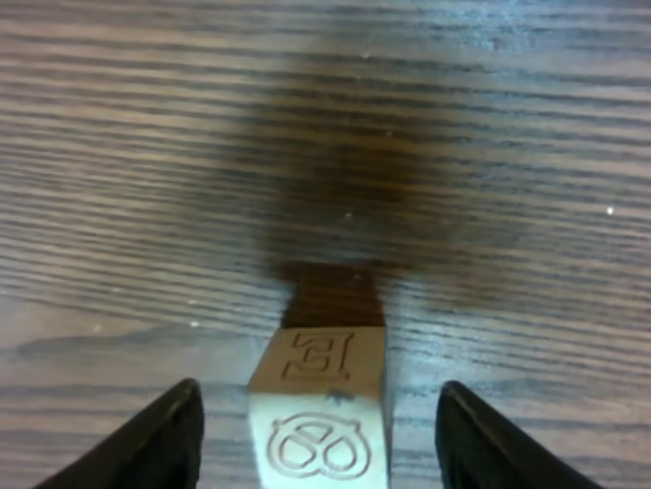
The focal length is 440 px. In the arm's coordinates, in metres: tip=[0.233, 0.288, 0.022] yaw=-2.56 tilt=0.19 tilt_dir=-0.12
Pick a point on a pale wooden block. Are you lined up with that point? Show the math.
Pale wooden block: pixel (324, 356)
Spot straight below the gripper: (316, 404)
Gap right in the picture ≈ 0.001 m
Gap up in the picture ≈ 0.007 m
Picture right, in the arm's axes = (cos(yaw), sin(yaw)) = (cos(-2.56), sin(-2.56)) = (-0.836, -0.549)
Picture up, in the arm's axes = (-sin(yaw), cos(yaw)) = (0.549, -0.836)
Move = gap right × picture right + gap up × picture up = 0.001 × (-0.836, -0.549) + 0.007 × (0.549, -0.836) = (0.003, -0.006) m
Target = tip + move = (0.233, 0.288) + (0.003, -0.006) = (0.236, 0.282) m
Length of the move = √(0.003² + (-0.006)²) = 0.007 m
Lined up (within 0.02 m)? 0.007 < 0.02, so yes
